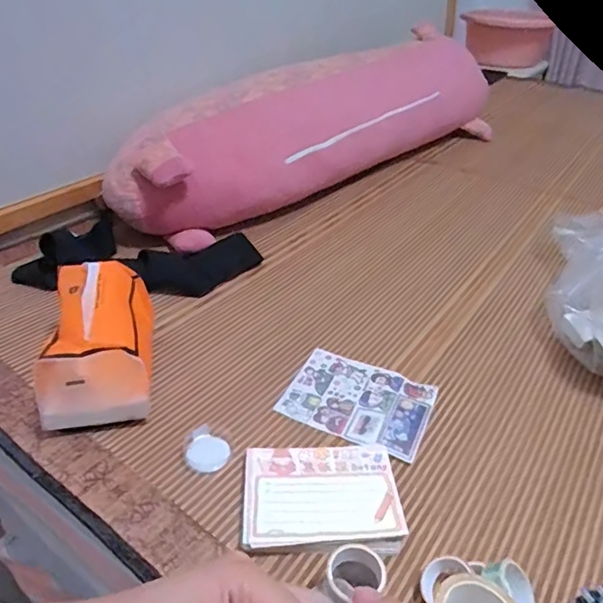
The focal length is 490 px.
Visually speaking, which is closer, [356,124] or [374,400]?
[374,400]

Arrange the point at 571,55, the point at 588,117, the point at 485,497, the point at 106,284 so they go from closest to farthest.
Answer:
the point at 485,497 < the point at 106,284 < the point at 588,117 < the point at 571,55

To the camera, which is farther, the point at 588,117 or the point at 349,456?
the point at 588,117

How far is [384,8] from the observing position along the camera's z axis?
4.852 feet

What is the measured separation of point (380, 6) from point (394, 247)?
1.076m

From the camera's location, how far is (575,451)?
451mm

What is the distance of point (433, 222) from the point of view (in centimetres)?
81.1

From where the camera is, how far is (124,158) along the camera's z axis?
69.5 cm

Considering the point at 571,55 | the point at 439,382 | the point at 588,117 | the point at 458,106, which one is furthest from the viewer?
the point at 571,55

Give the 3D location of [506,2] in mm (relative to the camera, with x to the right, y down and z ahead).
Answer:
(815, -1190, 1966)

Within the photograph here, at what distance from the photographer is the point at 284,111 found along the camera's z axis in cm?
79.5

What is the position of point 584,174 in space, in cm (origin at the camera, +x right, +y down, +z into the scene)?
(55.6, -25.0, 97.1)

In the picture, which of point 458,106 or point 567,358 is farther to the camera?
point 458,106

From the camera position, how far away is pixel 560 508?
1.324ft

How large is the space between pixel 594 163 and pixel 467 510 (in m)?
0.903

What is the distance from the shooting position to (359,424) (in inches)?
18.27

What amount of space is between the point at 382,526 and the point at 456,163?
32.20 inches

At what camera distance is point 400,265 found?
2.349 ft

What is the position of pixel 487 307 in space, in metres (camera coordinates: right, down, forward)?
(0.237, 0.008, 0.629)

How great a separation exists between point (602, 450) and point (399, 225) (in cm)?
44.9

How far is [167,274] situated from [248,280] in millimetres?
107

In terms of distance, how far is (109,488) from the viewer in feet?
1.292

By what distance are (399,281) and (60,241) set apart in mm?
470
